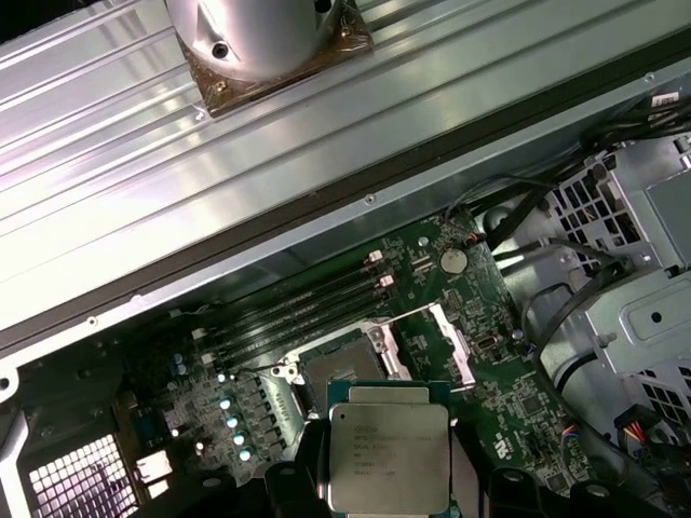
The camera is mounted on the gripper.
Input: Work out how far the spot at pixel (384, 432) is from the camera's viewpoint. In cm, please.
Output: Roughly 14.9 cm.
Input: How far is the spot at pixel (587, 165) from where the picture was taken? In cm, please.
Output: 28.0 cm.
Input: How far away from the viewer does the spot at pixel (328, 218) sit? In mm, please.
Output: 192 mm.
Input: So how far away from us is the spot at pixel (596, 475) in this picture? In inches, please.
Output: It's roughly 12.3 in from the lens.
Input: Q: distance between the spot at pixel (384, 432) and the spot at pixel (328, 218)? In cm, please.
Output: approx 9.3 cm
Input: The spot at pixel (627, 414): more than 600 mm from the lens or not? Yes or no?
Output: no
